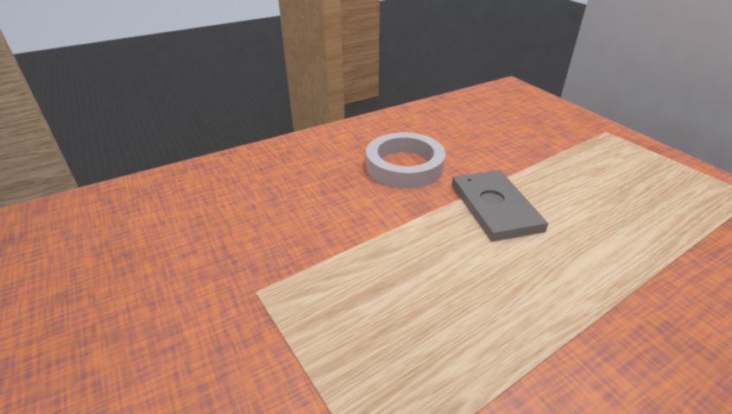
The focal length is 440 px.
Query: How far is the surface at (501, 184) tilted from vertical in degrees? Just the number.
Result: 90
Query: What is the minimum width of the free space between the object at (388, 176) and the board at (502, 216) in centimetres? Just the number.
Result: 2
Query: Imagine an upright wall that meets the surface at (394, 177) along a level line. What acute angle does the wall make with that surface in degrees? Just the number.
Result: 0
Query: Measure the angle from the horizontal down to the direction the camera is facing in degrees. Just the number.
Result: 38
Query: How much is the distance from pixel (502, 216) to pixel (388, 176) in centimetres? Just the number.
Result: 15
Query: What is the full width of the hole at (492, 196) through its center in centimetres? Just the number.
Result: 3
